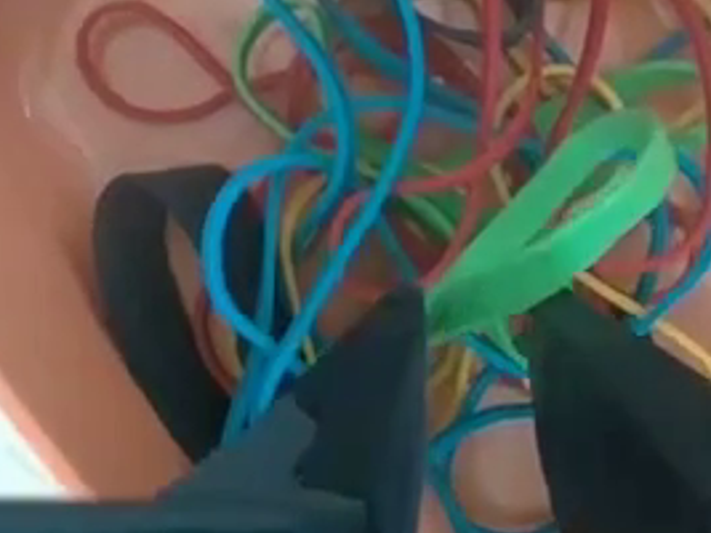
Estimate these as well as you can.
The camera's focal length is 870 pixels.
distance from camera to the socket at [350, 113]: no socket in view
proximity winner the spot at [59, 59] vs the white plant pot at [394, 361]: white plant pot not found
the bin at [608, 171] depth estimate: 12.4 centimeters
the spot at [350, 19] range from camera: 14.7 centimeters
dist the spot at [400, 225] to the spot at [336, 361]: 6.7 centimeters
